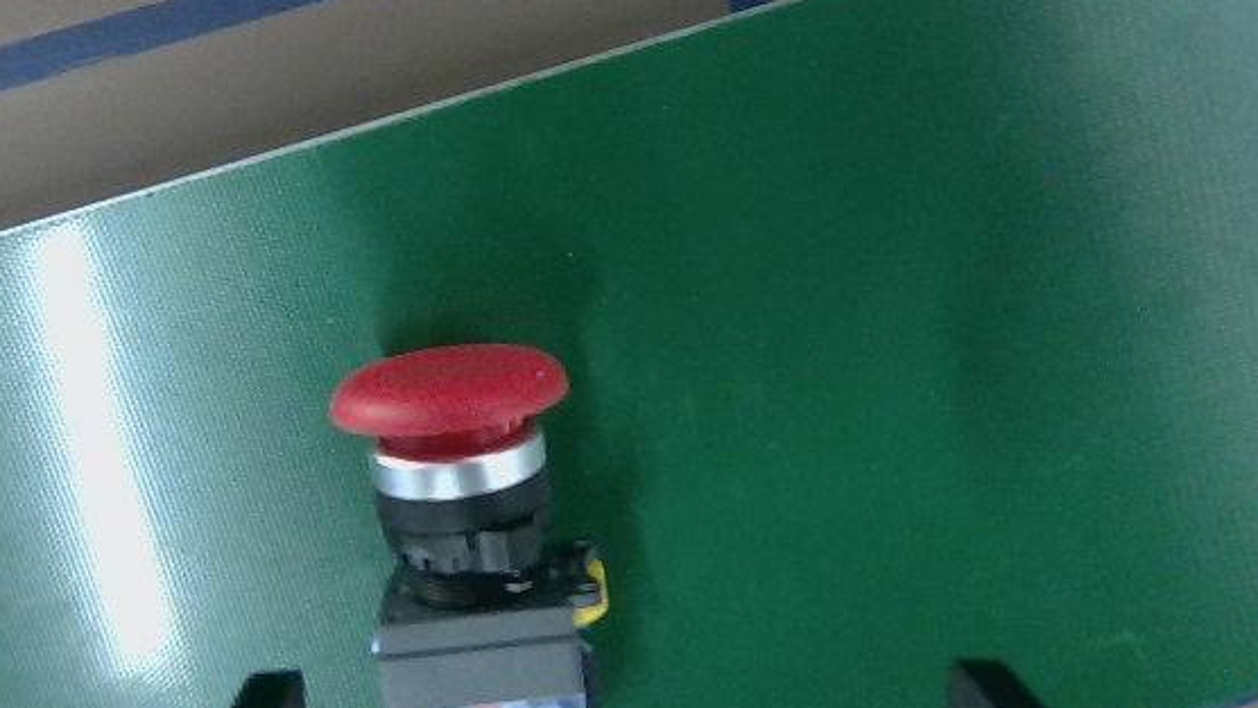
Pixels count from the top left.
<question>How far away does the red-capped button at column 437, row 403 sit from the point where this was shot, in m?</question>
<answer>Somewhere near 0.162m.</answer>
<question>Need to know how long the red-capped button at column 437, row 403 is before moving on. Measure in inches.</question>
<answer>About 1.5in, I think.</answer>
